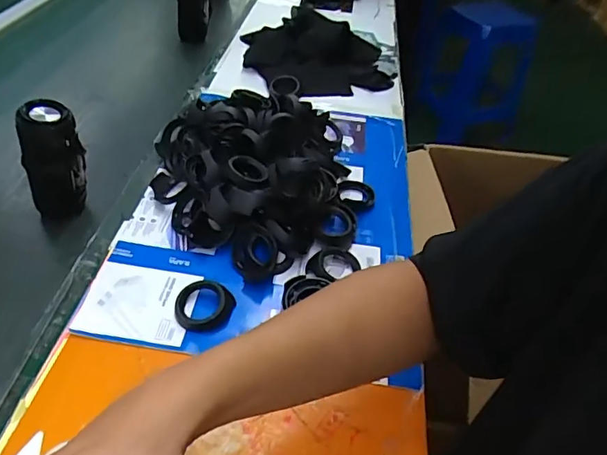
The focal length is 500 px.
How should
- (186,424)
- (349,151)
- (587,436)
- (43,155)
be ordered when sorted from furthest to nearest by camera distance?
(349,151) > (43,155) > (587,436) > (186,424)

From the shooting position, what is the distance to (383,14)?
1353 millimetres

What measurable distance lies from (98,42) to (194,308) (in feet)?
2.649

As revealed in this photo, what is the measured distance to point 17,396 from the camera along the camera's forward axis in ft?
1.517

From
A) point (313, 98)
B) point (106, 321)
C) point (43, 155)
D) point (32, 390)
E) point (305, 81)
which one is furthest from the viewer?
point (305, 81)

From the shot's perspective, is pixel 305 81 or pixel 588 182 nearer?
pixel 588 182

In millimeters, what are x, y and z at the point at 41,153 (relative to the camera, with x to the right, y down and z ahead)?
(-320, -90, 598)

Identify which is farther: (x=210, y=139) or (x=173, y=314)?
(x=210, y=139)

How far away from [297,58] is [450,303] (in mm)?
774

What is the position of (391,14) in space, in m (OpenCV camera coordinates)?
(0.240, -0.584, 1.372)

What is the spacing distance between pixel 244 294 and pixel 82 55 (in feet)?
2.802

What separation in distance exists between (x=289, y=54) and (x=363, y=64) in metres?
0.161

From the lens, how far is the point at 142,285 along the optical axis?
22.32 inches

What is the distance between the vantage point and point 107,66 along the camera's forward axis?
1144mm

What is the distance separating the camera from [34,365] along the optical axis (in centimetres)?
48.5

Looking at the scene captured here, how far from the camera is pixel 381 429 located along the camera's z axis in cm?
47.1

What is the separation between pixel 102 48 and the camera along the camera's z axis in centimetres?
110.3

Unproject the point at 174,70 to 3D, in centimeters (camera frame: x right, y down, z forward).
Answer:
(-30.5, -36.8, 116.0)

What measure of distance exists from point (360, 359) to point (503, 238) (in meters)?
0.133

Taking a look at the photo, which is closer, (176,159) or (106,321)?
(106,321)

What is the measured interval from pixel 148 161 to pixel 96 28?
537mm

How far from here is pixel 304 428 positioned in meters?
0.462

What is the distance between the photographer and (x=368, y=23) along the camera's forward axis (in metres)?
1.331
